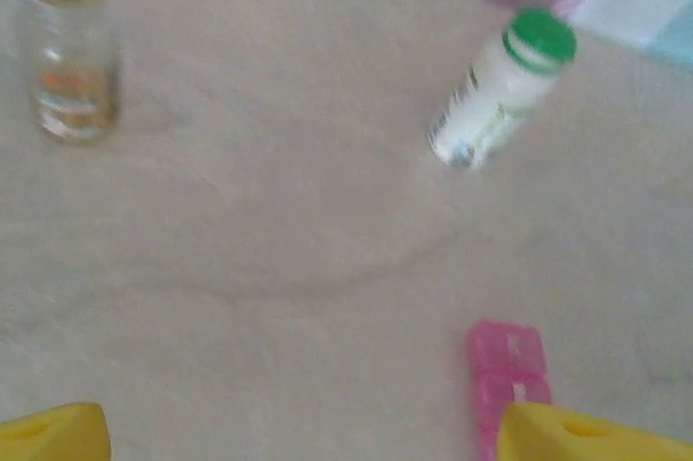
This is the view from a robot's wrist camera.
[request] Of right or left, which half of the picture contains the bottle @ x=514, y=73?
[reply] Right.
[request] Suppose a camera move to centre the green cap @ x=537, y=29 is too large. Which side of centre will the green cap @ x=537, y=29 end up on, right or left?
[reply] Left.
